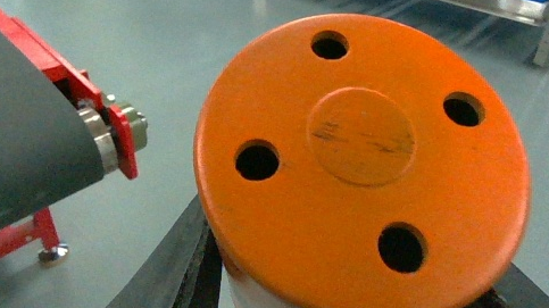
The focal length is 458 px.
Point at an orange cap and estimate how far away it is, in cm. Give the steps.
Position in the image: (361, 164)
Edge pixels: (200, 116), (526, 224)
Apparent size = √((526 − 200)² + (224 − 116)²) = 343 px
Actual size ≈ 4.9 cm
Distance = focal length × actual size ÷ apparent size = 458 × 4.9 ÷ 343 = 6.5 cm
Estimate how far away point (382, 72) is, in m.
0.067
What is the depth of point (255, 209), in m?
0.064
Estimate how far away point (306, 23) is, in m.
0.073
